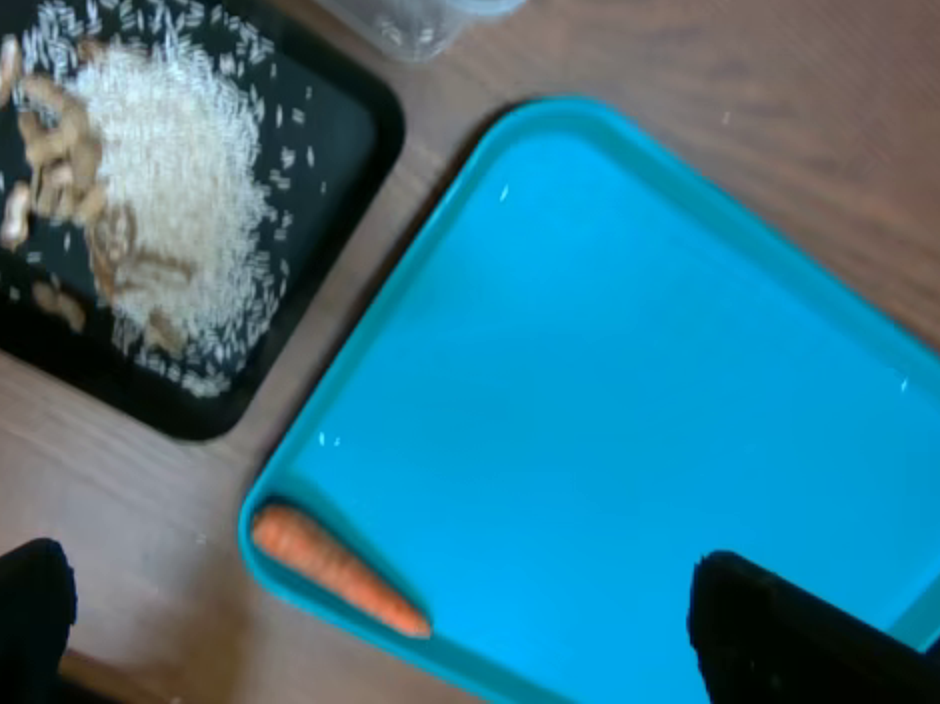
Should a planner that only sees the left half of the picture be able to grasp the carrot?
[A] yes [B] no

A

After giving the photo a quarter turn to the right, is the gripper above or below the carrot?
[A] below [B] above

A

